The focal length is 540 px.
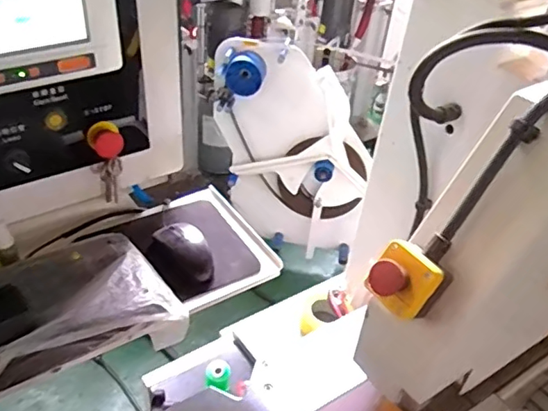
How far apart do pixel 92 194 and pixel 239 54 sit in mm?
1167

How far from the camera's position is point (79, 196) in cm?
77.5

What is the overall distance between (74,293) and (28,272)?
6.8cm

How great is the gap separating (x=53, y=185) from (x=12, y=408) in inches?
47.46

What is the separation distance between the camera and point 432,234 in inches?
24.85

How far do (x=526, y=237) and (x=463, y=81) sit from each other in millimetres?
414

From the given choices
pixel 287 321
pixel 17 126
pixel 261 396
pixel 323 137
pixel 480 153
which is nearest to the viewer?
pixel 480 153

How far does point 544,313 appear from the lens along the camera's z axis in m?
0.787

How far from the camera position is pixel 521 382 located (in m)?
0.866

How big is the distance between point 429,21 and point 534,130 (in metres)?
0.446

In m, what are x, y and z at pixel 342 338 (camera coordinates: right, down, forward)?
(0.105, 0.208, 0.843)

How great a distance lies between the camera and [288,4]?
240.6 cm

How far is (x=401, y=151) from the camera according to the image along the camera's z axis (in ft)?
3.459

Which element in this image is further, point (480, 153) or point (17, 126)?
point (17, 126)

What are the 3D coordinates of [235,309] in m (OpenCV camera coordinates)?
(-0.137, 0.372, 1.916)

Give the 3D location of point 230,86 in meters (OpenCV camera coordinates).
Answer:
(-0.153, -0.407, 1.888)

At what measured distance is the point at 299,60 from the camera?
1792 mm

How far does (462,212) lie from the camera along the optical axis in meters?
0.609

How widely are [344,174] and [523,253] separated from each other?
1.462 metres

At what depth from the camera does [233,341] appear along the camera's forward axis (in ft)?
4.117

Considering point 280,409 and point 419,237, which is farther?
point 280,409

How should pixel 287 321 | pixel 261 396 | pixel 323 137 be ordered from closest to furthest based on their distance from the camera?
pixel 261 396 < pixel 287 321 < pixel 323 137

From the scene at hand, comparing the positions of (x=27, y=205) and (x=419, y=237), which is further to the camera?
(x=27, y=205)
